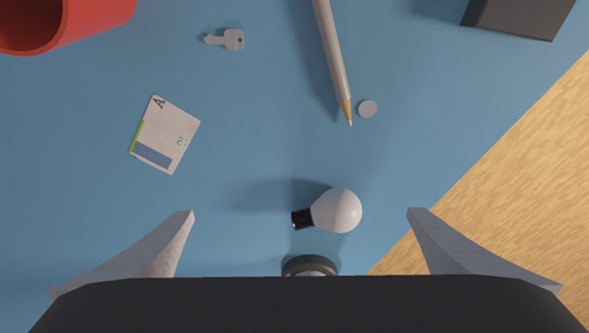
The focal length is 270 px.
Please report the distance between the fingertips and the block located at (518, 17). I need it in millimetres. approx 262mm
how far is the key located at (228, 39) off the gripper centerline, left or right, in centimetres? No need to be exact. About 7cm to the left.
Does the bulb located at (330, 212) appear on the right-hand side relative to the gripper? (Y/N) Y.
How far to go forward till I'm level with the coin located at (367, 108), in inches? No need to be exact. 8in in the pointing direction.
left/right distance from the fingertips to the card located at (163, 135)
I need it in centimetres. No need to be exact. Should be 15cm to the left.
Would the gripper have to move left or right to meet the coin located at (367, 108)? Right, that's it.
